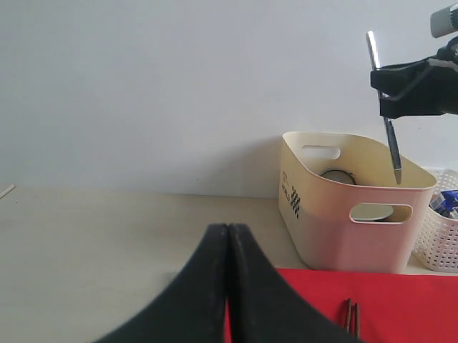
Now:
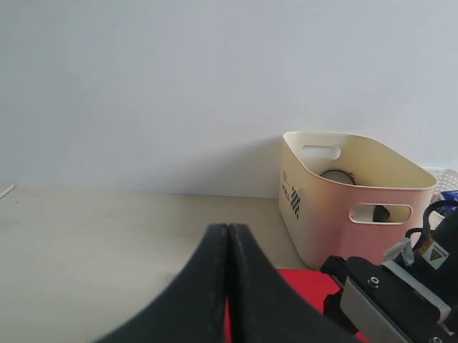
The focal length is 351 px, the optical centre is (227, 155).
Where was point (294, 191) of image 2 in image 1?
[294, 191]
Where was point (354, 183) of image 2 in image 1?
[355, 183]
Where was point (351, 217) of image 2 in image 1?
[351, 217]
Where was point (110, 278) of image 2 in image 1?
[110, 278]
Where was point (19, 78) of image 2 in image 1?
[19, 78]
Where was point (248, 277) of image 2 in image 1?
on the gripper
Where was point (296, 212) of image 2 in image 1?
[296, 212]
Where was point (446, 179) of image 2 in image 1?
[446, 179]
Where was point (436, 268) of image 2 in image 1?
moved
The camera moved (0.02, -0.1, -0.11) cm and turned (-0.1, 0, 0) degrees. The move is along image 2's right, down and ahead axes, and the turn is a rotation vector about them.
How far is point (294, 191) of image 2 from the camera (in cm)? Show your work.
Same point in image 1: (294, 191)
Lens distortion: small
Without the rotation = (294, 191) rotated by (0.1, 0, 0) degrees = (294, 190)
Parallax in y = 190 - 191 = -1 px, too small to triangulate
Depth by eye ~ 53.2 cm
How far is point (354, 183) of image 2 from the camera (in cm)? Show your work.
Same point in image 1: (355, 183)
Lens distortion: small
Without the rotation = (355, 183) rotated by (0.1, 0, 0) degrees = (355, 182)
Parallax in x = 355 - 354 = 1 px, too small to triangulate
Depth by eye ~ 66.2 cm
